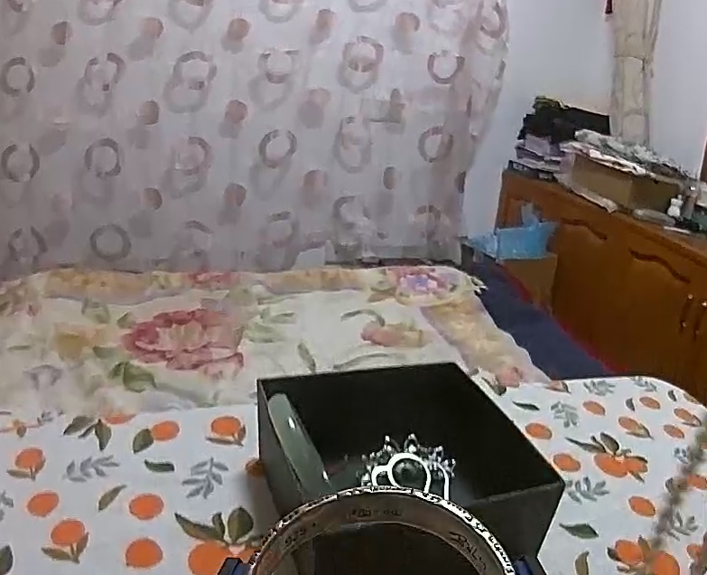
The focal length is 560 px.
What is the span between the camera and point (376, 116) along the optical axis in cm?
211.5

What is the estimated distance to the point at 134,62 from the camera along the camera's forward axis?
1796 millimetres

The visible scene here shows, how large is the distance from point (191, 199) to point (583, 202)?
1.426m

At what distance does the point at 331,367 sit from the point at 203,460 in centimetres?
71.5

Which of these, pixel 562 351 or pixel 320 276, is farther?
pixel 320 276

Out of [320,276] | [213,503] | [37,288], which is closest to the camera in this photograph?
[213,503]

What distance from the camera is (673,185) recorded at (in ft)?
5.570

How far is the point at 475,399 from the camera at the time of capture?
1.061ft

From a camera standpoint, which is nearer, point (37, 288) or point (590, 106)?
point (37, 288)

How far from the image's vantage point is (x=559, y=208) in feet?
6.580

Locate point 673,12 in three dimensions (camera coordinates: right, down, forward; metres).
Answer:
(1.240, -1.227, 1.815)

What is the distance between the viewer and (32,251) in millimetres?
1881

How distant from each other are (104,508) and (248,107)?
6.253ft

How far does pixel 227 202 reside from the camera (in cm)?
208.1

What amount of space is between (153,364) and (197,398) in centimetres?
15.7

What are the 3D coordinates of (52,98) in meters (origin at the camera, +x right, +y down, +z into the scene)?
(-1.070, -0.747, 1.735)

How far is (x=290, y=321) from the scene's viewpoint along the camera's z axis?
1221 millimetres
